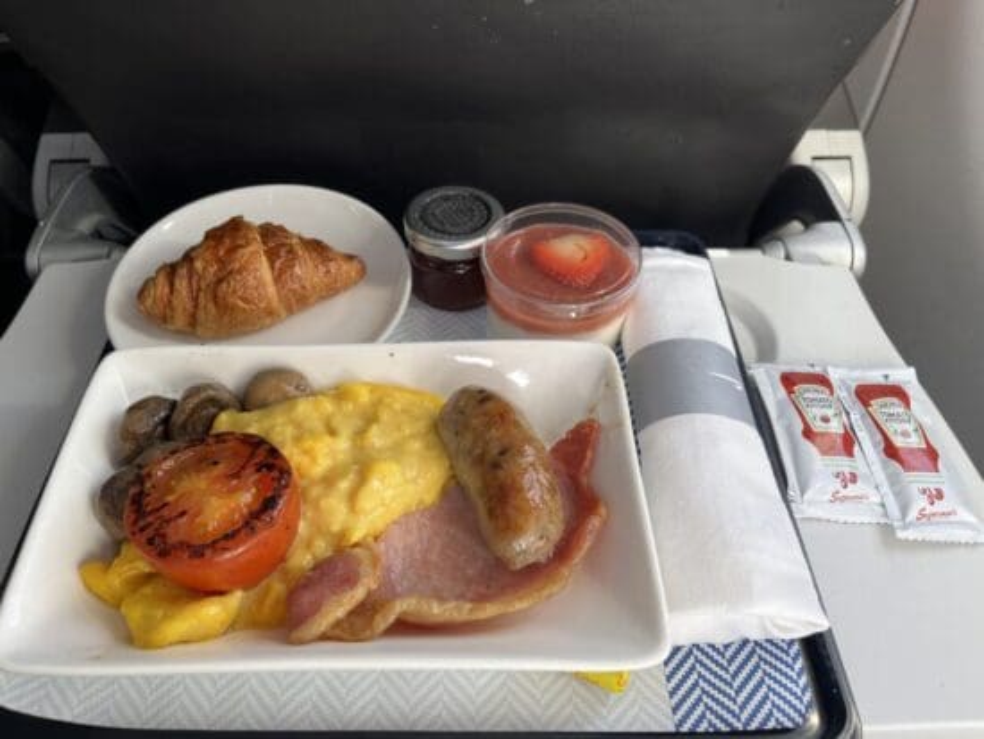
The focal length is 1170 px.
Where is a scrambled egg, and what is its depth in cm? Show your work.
Pixel: (339, 505)
Opposite edges: (131, 630), (442, 401)
Size in the image = sqrt((442 - 131)**2 + (630 - 401)**2) = 386 px
Actual size ~ 13.3 cm
Depth = focal length * actual size / size in the image = 1170 * 13.3 / 386 = 40.3 cm
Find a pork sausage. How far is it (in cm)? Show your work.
Pixel: (503, 475)
Opposite edges: (464, 389), (542, 560)
Size in the image = sqrt((542 - 464)**2 + (560 - 389)**2) = 188 px
Actual size ~ 6.3 cm
Depth = focal length * actual size / size in the image = 1170 * 6.3 / 188 = 39.2 cm
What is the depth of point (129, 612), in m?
0.375
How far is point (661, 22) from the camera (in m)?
0.473
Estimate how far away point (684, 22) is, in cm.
47.4
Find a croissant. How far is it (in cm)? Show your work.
Pixel: (246, 280)
Opposite edges: (138, 301), (358, 258)
Size in the image = sqrt((358 - 138)**2 + (301 - 258)**2) = 224 px
Actual size ~ 9.2 cm
Depth = focal length * actual size / size in the image = 1170 * 9.2 / 224 = 48.1 cm
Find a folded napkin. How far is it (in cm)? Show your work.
Pixel: (709, 467)
Opposite edges: (655, 249), (752, 636)
Size in the image = sqrt((752 - 655)**2 + (636 - 249)**2) = 399 px
Actual size ~ 14.2 cm
Depth = focal length * actual size / size in the image = 1170 * 14.2 / 399 = 41.6 cm
